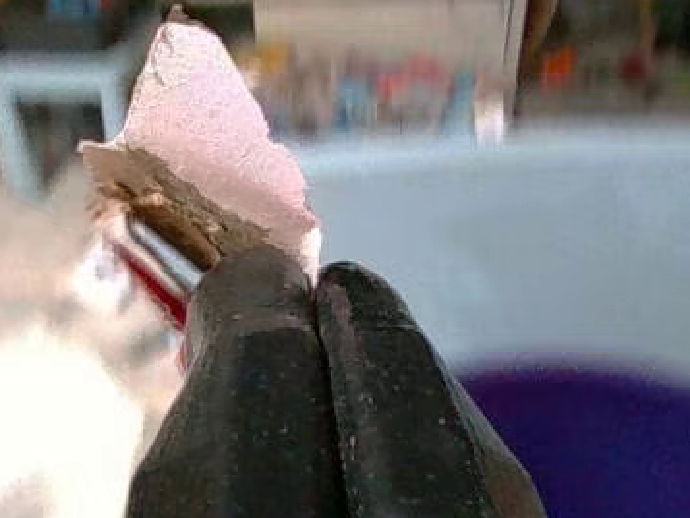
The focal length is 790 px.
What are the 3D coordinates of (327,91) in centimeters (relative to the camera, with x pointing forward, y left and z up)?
(137.3, 3.3, 29.3)

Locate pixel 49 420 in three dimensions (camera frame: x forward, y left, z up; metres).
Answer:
(1.071, 0.415, -0.228)

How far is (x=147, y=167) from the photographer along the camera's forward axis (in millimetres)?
109

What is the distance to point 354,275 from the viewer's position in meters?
0.086

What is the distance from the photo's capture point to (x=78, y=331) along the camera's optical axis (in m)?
1.201

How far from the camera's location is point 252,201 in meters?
0.107

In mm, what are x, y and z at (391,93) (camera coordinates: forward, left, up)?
(1370, -77, 286)

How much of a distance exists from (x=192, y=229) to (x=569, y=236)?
14.95 inches

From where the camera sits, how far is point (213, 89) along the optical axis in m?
0.113

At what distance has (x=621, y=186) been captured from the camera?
0.447m

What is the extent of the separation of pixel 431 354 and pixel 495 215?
38.5 cm

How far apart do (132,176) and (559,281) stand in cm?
39.5

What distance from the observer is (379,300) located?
7.9 centimetres

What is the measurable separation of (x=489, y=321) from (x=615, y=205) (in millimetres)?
97

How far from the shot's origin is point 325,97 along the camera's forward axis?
136.1cm

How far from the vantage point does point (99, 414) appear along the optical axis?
1.082 meters
